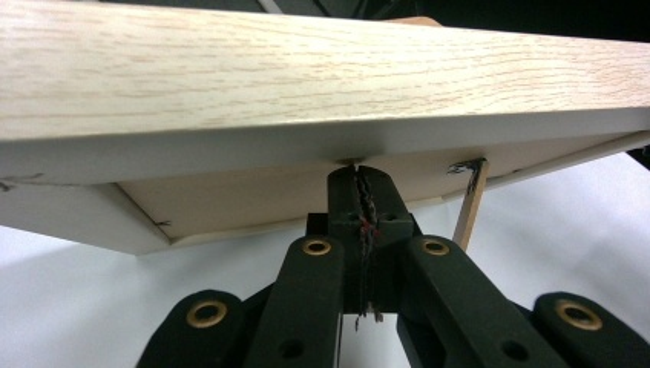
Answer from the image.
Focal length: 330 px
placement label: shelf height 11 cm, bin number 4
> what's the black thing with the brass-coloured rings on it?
it's a robot-style gripper.
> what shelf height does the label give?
the label gives a shelf height of 11 cm.
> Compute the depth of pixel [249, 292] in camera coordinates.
From where the picture was taken, pixel [249, 292] is about 0.215 m away.
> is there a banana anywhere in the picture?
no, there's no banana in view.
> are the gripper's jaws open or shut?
shut
